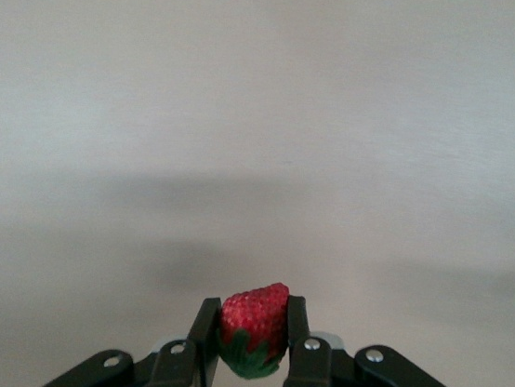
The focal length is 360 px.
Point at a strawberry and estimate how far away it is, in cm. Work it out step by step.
Location: (253, 318)
Edges: (251, 378), (254, 290)
Span in the image = sqrt((254 - 251)^2 + (378 - 290)^2) = 88 px
True span ≈ 3.3 cm
Distance from the camera = focal length * true span / span in the image = 360 * 3.3 / 88 = 13.5 cm
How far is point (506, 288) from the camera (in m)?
0.284
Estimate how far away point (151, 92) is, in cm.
30.5
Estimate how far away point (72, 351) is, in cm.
32.9
